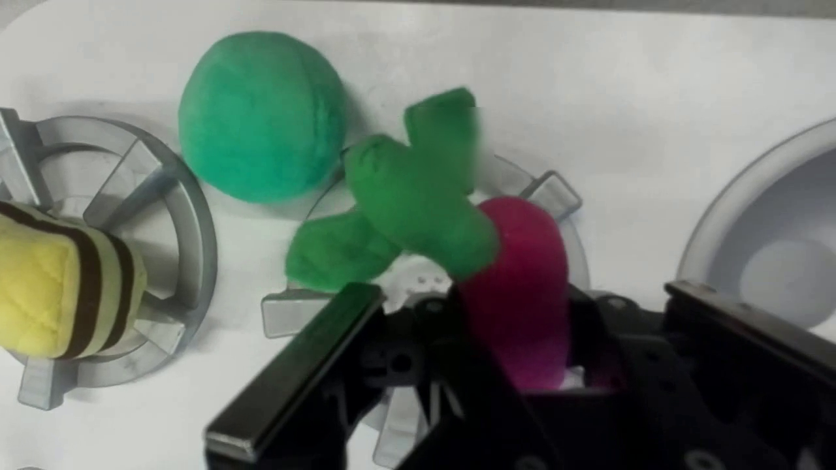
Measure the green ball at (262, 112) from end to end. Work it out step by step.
True size ≈ 6.9 cm
Edge pixels: (262, 31), (262, 202)
Size in pixels = 202 - 31 = 171 px
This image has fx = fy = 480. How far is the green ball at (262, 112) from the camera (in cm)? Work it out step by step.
Depth = focal length * true size / size in pixels = 480 * 6.9 / 171 = 19.4 cm
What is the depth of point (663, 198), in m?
0.219
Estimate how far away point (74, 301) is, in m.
0.184
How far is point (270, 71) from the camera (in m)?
0.185
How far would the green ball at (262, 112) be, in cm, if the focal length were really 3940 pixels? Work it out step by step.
Depth = focal length * true size / size in pixels = 3940 * 6.9 / 171 = 159.0 cm
